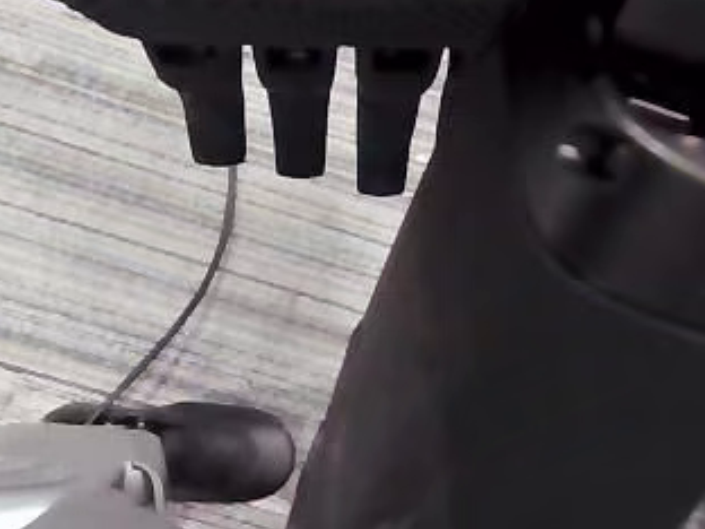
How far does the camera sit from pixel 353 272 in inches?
24.22

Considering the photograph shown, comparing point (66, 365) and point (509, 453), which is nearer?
point (509, 453)

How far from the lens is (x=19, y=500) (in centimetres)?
25.3

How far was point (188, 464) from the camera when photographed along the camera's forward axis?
1.794 feet

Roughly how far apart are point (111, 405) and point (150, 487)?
260 millimetres

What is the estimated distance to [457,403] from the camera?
2.59 inches

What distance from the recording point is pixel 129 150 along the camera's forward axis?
60.2 centimetres

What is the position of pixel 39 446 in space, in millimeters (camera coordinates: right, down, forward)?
(-134, 77, 304)

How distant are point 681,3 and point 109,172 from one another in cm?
59.9

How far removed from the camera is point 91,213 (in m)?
0.588

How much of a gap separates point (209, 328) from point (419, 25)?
54.5 centimetres

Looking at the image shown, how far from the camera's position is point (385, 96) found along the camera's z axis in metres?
0.120

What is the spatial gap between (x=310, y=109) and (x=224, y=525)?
0.513m

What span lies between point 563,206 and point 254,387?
556mm

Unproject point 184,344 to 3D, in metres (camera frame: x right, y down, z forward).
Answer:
(-0.141, 0.066, 0.584)

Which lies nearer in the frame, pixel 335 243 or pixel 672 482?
pixel 672 482

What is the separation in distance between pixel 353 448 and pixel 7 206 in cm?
57.8

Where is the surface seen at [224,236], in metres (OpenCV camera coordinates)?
(-0.112, -0.025, 0.602)

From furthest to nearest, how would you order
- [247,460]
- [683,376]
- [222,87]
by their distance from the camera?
[247,460] → [222,87] → [683,376]

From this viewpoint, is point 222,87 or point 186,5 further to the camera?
point 222,87

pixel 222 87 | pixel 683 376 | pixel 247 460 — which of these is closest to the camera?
pixel 683 376

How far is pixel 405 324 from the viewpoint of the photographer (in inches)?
2.94

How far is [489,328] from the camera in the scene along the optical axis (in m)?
0.061
